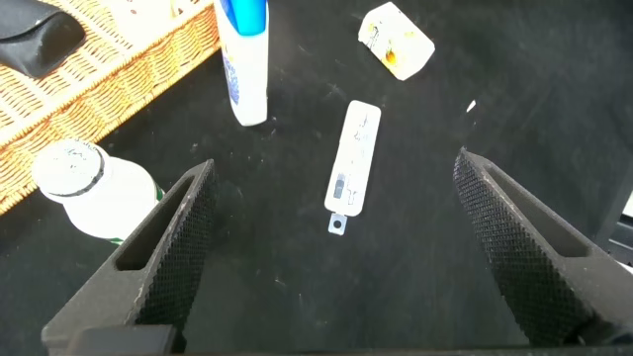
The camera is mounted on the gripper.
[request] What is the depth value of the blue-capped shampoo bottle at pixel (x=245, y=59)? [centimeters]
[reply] About 23.8 cm.
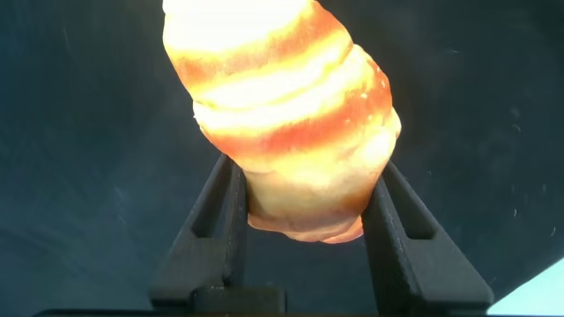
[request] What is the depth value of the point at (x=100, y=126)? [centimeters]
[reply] About 15.9 cm.
